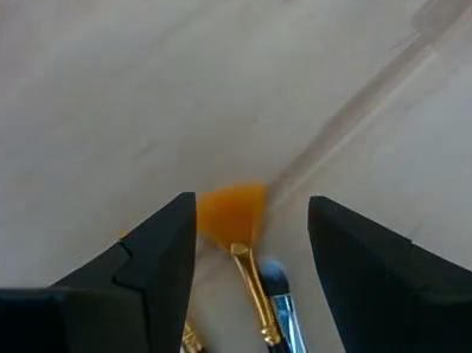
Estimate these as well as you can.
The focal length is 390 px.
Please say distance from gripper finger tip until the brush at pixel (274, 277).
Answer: About 2.4cm
